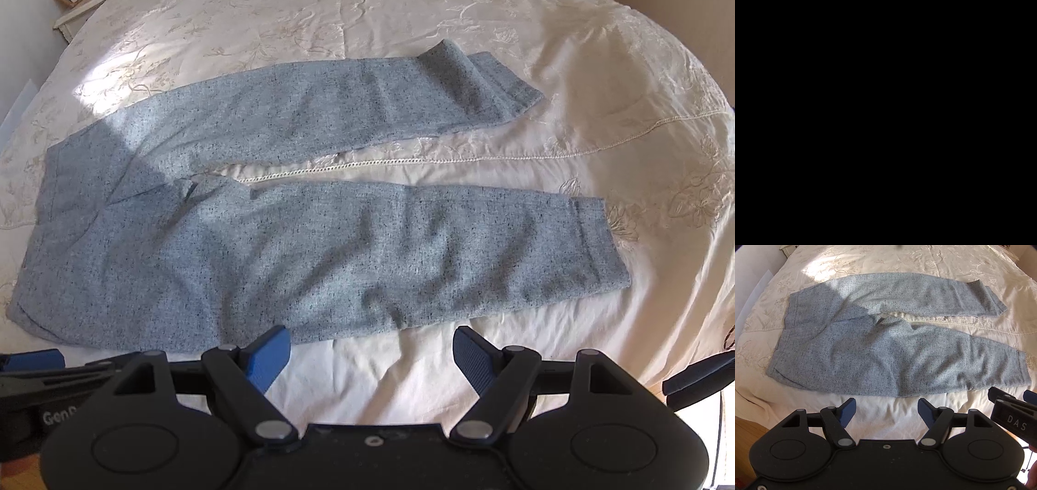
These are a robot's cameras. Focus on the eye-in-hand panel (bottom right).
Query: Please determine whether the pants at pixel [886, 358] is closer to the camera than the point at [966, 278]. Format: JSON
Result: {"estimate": true}
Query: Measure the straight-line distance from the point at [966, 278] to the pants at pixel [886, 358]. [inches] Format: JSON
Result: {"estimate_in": 19.7}
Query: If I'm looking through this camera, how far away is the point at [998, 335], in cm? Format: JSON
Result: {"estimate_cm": 38.2}
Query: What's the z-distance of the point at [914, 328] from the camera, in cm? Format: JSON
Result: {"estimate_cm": 37.7}
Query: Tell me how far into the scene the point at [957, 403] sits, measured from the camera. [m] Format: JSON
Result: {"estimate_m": 0.333}
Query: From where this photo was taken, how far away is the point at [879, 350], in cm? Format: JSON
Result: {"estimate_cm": 34.8}
